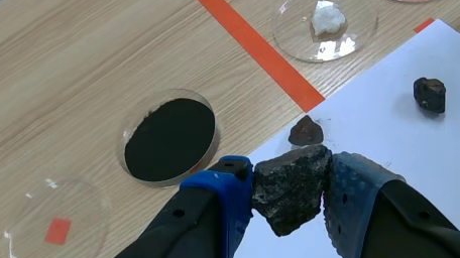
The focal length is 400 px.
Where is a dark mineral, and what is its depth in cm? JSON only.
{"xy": [289, 185], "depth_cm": 13.1}
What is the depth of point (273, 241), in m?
0.279
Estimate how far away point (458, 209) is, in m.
0.260
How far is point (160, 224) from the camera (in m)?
0.097
